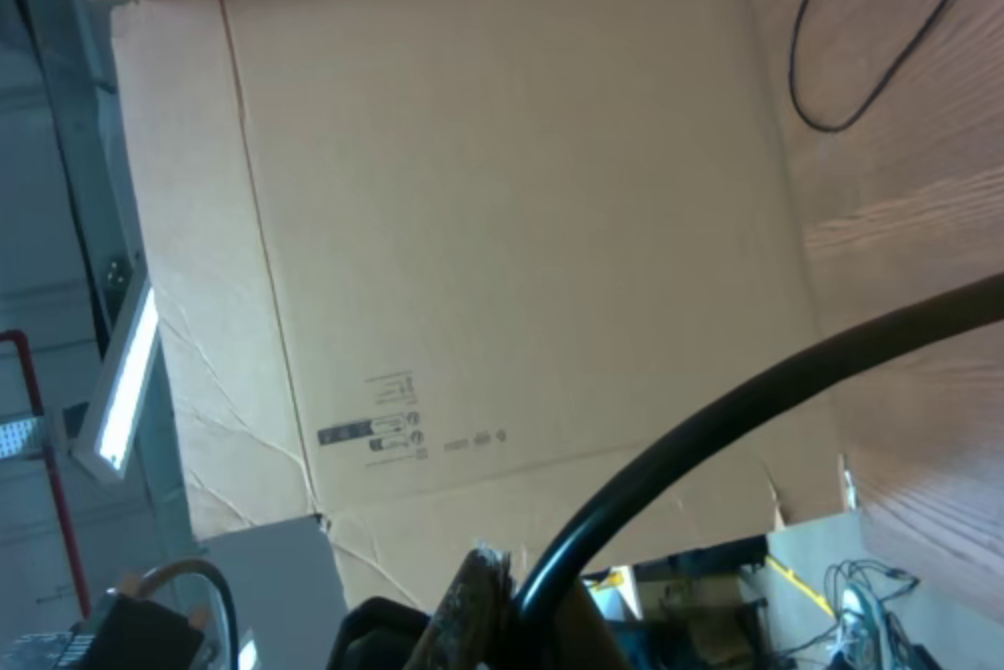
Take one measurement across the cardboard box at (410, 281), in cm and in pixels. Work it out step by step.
Real size ≈ 80.6 cm
Edges: (163, 323), (793, 218)
Size in the image = √((793 - 163)² + (323 - 218)²) = 639 px
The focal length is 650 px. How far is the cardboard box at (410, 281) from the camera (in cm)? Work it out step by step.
Distance = focal length · real size / size in the image = 650 · 80.6 / 639 = 82.0 cm
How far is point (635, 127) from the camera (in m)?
0.834
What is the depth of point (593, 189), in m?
0.830
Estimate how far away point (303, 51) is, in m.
0.802
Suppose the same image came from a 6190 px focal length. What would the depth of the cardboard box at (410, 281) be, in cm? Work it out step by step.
Distance = focal length · real size / size in the image = 6190 · 80.6 / 639 = 780.8 cm
